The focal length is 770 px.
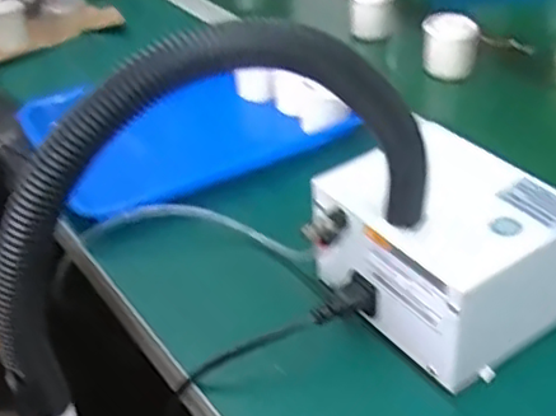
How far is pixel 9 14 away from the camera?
1017 mm

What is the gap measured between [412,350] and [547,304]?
0.105m

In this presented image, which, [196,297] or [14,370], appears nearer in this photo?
[14,370]

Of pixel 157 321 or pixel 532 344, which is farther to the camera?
pixel 157 321

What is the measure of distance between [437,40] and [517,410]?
494 millimetres

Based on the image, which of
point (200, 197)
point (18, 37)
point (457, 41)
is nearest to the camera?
point (200, 197)

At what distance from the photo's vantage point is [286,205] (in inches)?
30.22

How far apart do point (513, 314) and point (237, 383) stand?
0.204m

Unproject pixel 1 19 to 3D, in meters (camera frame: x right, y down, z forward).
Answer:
(-0.365, -0.249, 1.016)

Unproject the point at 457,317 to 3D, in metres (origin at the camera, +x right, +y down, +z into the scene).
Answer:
(0.119, 0.073, 0.509)

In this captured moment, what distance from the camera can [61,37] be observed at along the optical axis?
1044 mm

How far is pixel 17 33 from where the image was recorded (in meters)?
1.021

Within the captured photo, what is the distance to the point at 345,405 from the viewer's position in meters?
0.559

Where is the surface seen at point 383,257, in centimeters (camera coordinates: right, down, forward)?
(7.4, 3.5, 53.7)

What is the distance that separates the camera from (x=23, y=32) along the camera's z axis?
103.4cm

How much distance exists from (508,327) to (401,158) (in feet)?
0.497

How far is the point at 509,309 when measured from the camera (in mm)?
538

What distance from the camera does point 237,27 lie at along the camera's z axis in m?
0.413

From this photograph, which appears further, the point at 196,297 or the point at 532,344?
the point at 196,297

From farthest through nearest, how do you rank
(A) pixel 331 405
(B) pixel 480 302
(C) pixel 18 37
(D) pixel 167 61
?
(C) pixel 18 37 > (A) pixel 331 405 > (B) pixel 480 302 > (D) pixel 167 61

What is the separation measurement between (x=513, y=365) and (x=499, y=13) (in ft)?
2.437

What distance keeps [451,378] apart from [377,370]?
0.054 metres

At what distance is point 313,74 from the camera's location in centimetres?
45.9
